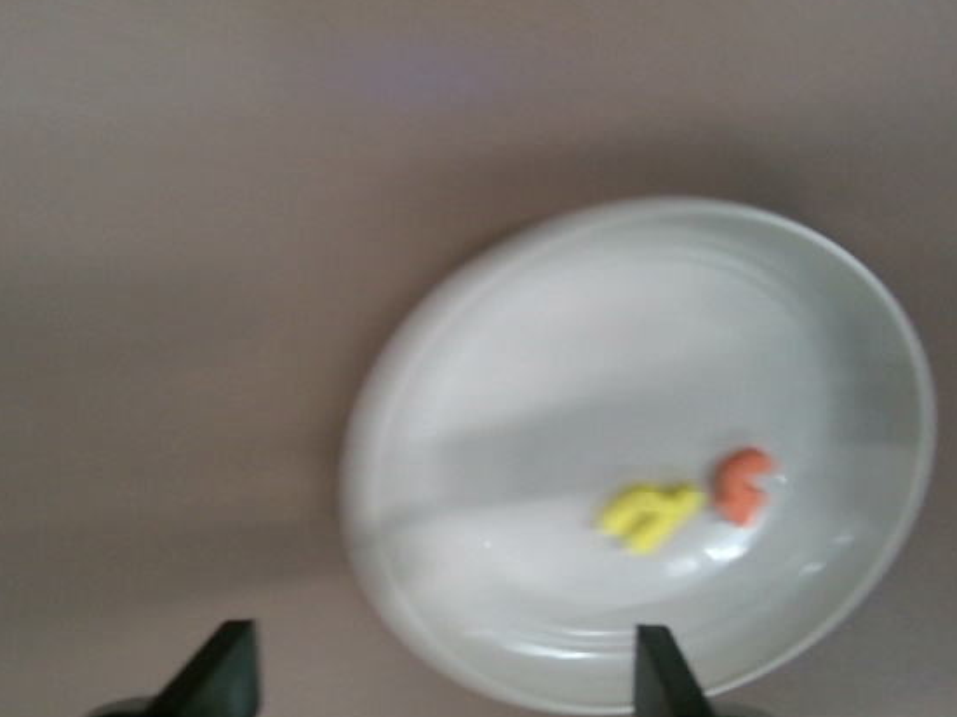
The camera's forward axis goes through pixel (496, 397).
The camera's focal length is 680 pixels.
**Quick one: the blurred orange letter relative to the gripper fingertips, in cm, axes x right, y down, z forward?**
(10.1, -2.8, 8.4)

